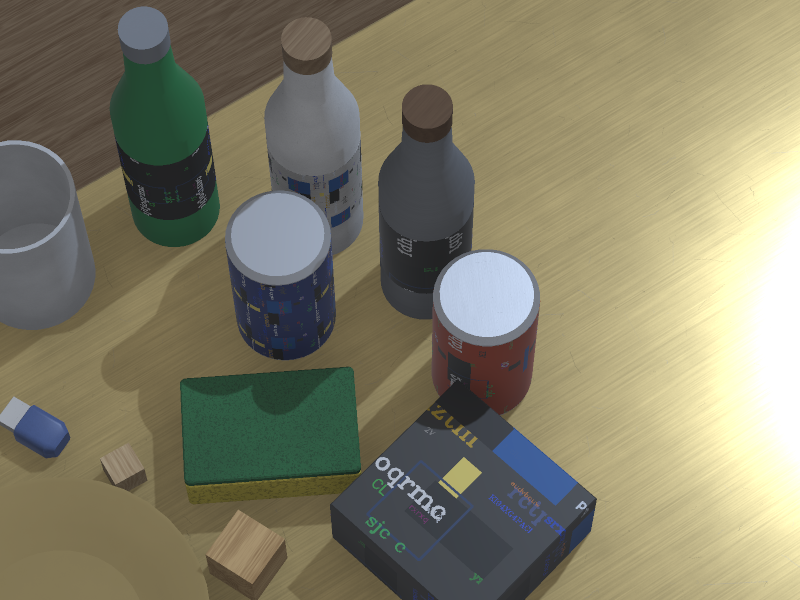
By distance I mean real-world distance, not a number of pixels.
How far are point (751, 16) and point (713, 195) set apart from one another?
147 mm

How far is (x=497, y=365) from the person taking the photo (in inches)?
61.01

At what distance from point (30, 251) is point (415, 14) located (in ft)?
1.18

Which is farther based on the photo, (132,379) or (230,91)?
(230,91)

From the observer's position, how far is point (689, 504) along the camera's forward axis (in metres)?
1.60

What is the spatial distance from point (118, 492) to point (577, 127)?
0.41 metres

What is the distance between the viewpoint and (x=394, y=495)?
5.058ft

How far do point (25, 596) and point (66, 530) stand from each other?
1.93 inches

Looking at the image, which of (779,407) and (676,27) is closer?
(779,407)

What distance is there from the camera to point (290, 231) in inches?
61.07

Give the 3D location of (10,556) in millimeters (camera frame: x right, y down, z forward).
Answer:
(-247, 163, 1583)

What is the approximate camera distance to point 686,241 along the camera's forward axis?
168.4 cm

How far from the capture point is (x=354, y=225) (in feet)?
5.46

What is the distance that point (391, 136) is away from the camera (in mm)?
1720

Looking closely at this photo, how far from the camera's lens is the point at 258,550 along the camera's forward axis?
1.55 meters

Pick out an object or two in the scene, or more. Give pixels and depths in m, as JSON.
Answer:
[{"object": "can", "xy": [485, 327], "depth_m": 1.522}]

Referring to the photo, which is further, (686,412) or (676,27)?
(676,27)

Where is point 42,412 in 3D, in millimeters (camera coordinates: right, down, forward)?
(-231, 73, 1611)
